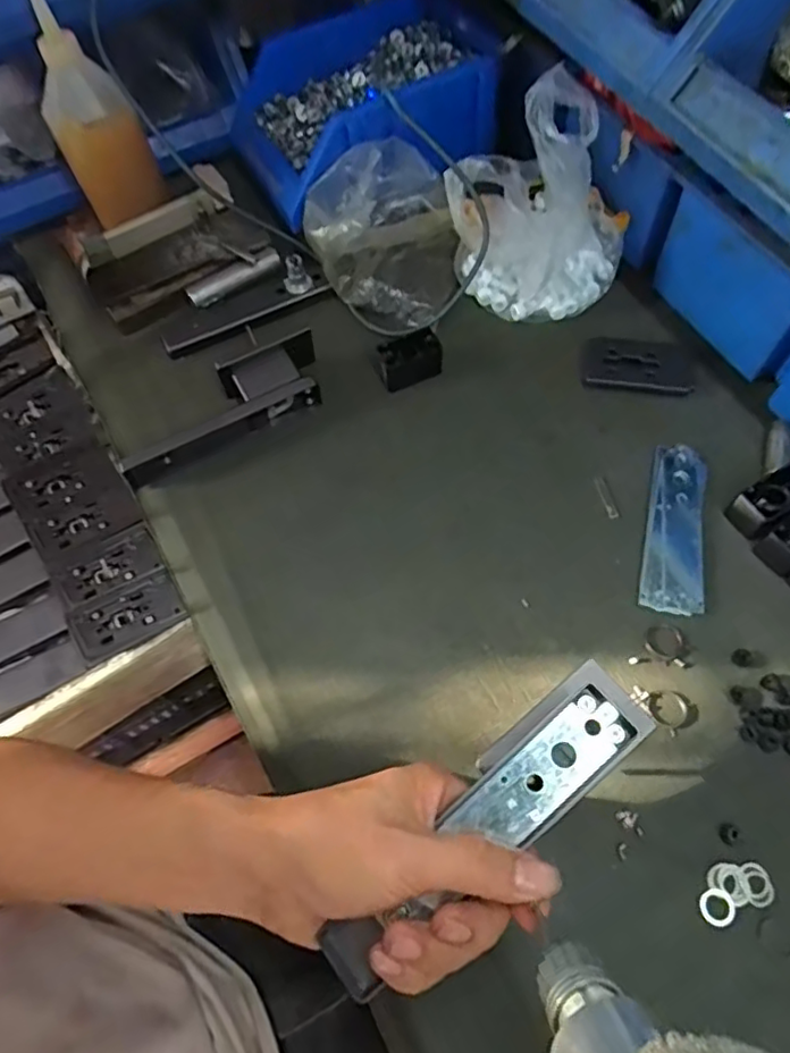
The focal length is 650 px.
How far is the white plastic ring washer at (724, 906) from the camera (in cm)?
37.5
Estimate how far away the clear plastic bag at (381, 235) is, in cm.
58.6
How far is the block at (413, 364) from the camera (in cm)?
55.4
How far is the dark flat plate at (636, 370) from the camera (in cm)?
54.9
